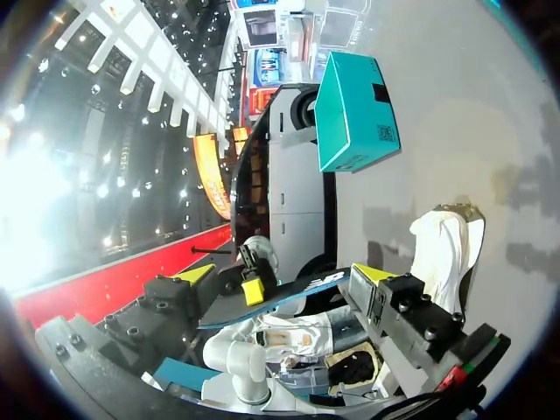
For this image, determine the depth of pixel (368, 286). The depth is 8 centimetres.
Which is the far one, pixel (230, 169) or pixel (403, 188)? That would be pixel (230, 169).
What's the camera depth reading for pixel (222, 128)? The camera is 659 centimetres from pixel (222, 128).
How far away does pixel (295, 274) sit from the point where this was shot? Its depth is about 267 centimetres.
Kindly provide the distance between pixel (284, 45) and pixel (368, 286). About 768 centimetres.
